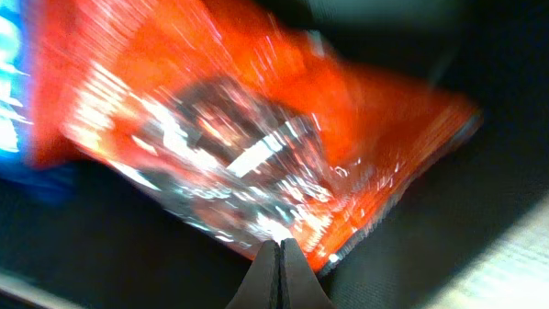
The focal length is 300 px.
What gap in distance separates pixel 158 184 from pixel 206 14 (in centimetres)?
6.7

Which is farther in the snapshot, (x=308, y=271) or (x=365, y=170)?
(x=365, y=170)

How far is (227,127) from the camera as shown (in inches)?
4.15

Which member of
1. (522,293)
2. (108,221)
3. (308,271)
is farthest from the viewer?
(522,293)

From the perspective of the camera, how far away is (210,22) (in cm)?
9.9

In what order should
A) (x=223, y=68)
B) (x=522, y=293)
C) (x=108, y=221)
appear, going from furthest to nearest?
(x=522, y=293) → (x=108, y=221) → (x=223, y=68)

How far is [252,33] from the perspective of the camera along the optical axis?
103mm

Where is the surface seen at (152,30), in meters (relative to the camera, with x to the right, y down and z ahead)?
(-0.040, -0.041, 0.098)

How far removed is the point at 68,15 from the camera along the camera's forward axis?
0.10 metres

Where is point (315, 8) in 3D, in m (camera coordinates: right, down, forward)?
(0.017, -0.059, 0.120)

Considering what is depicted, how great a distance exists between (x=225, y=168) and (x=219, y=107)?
2.3cm

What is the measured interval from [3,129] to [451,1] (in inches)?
7.34

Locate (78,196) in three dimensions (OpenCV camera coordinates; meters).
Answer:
(-0.098, 0.021, 0.148)

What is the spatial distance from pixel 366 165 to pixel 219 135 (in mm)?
53

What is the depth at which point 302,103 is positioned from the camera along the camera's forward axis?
4.02 inches

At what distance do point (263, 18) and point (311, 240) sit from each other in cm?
8.9

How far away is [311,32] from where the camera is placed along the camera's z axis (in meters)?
0.12

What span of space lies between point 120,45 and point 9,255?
0.09 m

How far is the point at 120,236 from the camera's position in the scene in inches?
5.52

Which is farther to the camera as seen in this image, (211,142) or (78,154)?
(78,154)

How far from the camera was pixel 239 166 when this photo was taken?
110 millimetres

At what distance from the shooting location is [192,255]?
0.15 metres

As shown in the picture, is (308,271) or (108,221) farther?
(108,221)
